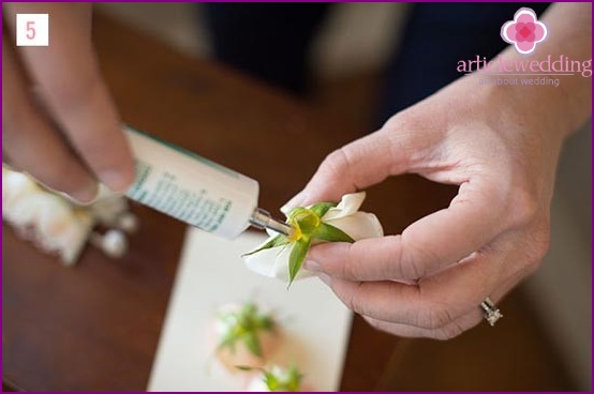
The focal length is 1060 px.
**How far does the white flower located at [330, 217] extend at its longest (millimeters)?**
55 mm

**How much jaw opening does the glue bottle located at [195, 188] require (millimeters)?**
27 mm

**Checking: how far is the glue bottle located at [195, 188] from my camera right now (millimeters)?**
439 mm

